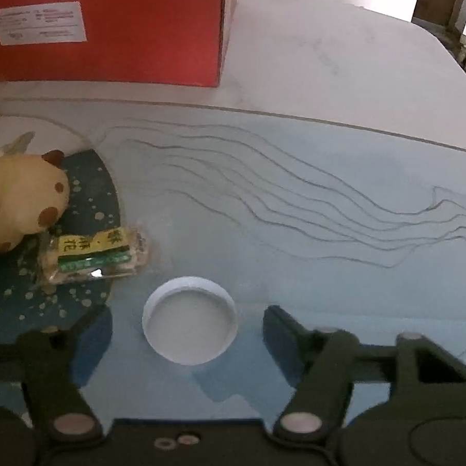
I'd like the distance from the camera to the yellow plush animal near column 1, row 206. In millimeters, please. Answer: It's 167 millimeters away.
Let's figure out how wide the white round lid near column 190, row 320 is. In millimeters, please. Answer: My estimate is 41 millimeters.
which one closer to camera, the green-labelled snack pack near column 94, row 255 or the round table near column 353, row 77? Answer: The green-labelled snack pack, it seems.
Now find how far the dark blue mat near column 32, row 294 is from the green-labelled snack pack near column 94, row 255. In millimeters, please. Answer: They're about 41 millimeters apart.
